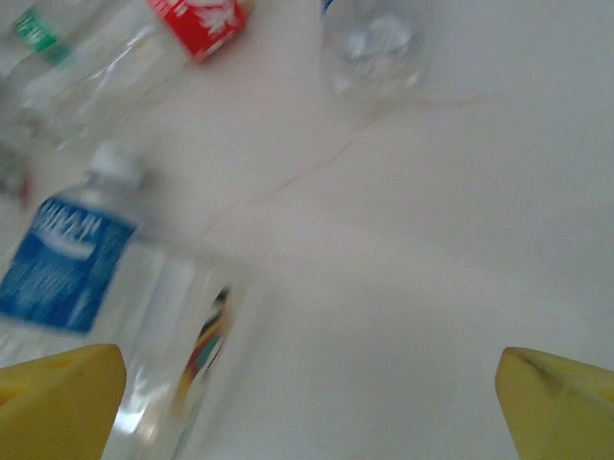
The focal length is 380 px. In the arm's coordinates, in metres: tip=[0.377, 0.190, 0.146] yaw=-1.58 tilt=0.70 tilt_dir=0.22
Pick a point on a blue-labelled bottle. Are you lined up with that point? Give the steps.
Blue-labelled bottle: pixel (66, 259)
Where the gripper would land if it went straight down: (350, 333)
Error right in the picture ≈ -0.146 m
Error up in the picture ≈ 0.039 m
Picture right, in the arm's axes = (cos(yaw), sin(yaw)) = (cos(-1.58), sin(-1.58)) = (-0.009, -1.000)
Picture up, in the arm's axes = (-sin(yaw), cos(yaw)) = (1.000, -0.009)
Move = error right × picture right + error up × picture up = -0.146 × (-0.009, -1.000) + 0.039 × (1.000, -0.009) = (0.040, 0.146) m
Target = tip + move = (0.377, 0.190) + (0.040, 0.146) = (0.417, 0.336) m
Distance to move = √(0.040² + 0.146²) = 0.151 m
Lined up (within 0.02 m)? 0.151 ≥ 0.02, so no
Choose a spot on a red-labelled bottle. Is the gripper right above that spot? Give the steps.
Red-labelled bottle: pixel (198, 22)
Where the gripper would land if it went straight down: (350, 333)
Error right in the picture ≈ -0.086 m
Error up in the picture ≈ 0.185 m
Picture right, in the arm's axes = (cos(yaw), sin(yaw)) = (cos(-1.58), sin(-1.58)) = (-0.009, -1.000)
Picture up, in the arm's axes = (-sin(yaw), cos(yaw)) = (1.000, -0.009)
Move = error right × picture right + error up × picture up = -0.086 × (-0.009, -1.000) + 0.185 × (1.000, -0.009) = (0.186, 0.084) m
Target = tip + move = (0.377, 0.190) + (0.186, 0.084) = (0.563, 0.274) m
Distance to move = √(0.186² + 0.084²) = 0.204 m
Lined up (within 0.02 m)? 0.204 ≥ 0.02, so no
